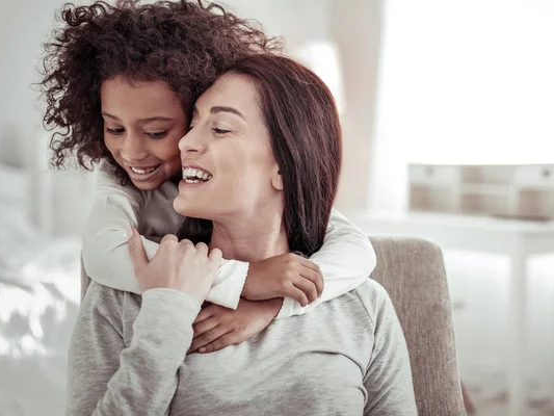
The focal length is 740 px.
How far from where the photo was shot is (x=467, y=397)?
250cm

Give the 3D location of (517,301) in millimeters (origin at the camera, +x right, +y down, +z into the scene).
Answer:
(796, 308, 2447)

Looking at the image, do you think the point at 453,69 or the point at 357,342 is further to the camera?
the point at 453,69

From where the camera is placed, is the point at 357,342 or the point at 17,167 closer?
the point at 357,342

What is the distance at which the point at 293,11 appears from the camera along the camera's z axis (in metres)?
3.88

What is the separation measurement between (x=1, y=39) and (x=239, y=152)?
265cm

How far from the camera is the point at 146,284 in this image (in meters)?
0.86

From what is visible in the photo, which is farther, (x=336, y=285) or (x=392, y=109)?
(x=392, y=109)

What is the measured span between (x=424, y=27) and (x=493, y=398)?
5.38 feet

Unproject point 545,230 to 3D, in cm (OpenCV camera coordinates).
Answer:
(88, 7, 242)

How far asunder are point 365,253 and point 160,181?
0.30 meters

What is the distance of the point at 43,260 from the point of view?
7.45ft

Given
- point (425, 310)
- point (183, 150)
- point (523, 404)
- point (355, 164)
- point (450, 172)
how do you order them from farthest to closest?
point (355, 164)
point (450, 172)
point (523, 404)
point (425, 310)
point (183, 150)

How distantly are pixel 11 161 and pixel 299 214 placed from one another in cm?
265

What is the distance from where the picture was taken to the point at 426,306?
1.20 meters

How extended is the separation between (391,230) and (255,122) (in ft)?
6.59

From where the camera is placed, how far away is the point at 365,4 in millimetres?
3769

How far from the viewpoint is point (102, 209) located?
3.22ft

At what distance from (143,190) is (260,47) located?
0.86 feet

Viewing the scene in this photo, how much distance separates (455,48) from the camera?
10.5ft

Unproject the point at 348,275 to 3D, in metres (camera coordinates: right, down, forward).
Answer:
(0.10, 0.09, 0.99)

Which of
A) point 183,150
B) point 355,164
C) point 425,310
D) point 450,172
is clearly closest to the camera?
point 183,150

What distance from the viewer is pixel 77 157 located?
3.39 ft
